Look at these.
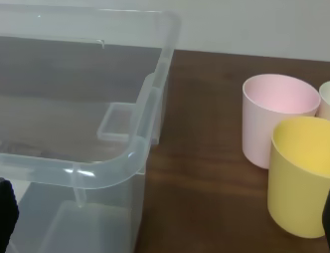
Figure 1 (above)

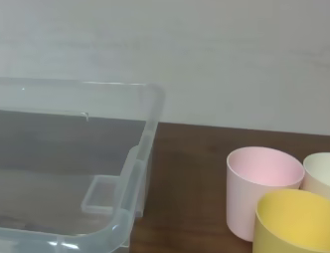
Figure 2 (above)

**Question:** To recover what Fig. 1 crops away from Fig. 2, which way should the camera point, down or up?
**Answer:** up

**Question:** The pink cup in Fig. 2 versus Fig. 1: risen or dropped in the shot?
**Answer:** dropped

